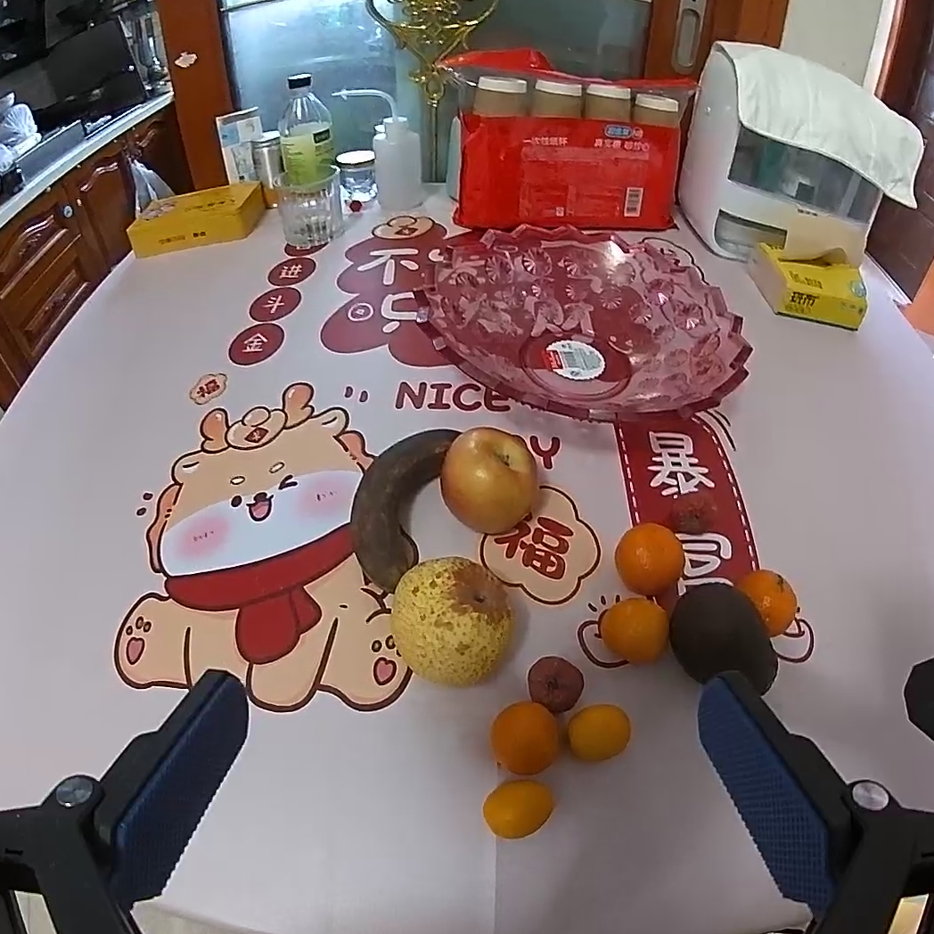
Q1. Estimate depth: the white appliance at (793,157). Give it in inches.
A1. 18.0 in

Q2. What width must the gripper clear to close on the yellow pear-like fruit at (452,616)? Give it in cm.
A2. 6.3 cm

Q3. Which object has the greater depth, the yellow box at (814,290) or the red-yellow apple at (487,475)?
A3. the yellow box

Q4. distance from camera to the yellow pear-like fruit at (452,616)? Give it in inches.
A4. 10.6 in

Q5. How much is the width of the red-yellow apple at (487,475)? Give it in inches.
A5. 2.4 in

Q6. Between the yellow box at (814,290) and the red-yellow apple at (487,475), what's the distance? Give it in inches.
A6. 19.2 in

